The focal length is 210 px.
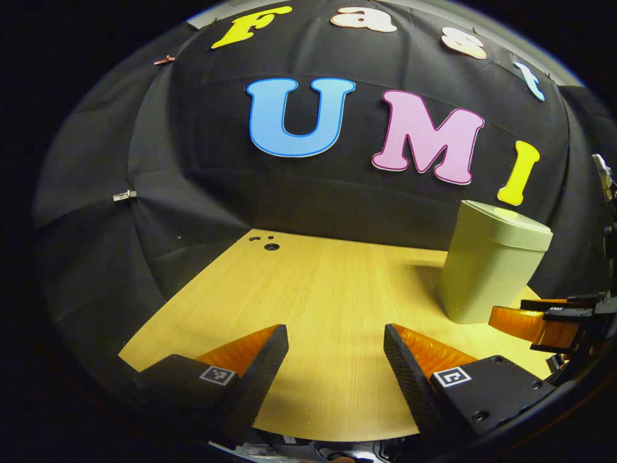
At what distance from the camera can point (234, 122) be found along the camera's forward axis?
0.57 metres

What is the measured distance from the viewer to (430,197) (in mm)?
591

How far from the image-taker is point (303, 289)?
0.50m

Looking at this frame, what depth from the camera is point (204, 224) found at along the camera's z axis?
2.547 feet

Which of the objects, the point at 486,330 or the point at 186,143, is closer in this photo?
the point at 486,330

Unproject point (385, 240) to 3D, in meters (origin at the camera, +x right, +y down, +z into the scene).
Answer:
(0.291, 0.037, 0.742)

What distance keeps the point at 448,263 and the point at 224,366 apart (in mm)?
517

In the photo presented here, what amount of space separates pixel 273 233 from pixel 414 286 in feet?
1.91

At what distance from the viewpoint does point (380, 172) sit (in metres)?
0.59

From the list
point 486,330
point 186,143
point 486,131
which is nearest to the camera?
point 486,330

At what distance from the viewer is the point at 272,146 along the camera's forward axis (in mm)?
604

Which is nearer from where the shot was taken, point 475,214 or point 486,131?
point 475,214

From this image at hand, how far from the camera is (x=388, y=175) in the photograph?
59.0 centimetres

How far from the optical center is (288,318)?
0.40m

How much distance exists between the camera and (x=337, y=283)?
0.52 metres

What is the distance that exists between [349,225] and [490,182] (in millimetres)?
553

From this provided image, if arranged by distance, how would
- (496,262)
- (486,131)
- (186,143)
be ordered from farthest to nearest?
(186,143) → (486,131) → (496,262)

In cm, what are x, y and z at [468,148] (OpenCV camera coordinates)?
(50.3, -31.5, 46.3)

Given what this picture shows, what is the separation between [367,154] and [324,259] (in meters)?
0.40

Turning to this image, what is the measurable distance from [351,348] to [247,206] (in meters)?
0.65

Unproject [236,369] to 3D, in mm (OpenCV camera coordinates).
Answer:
(-41, 81, 81)

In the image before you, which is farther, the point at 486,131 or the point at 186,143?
the point at 186,143

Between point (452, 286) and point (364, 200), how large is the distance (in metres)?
0.41
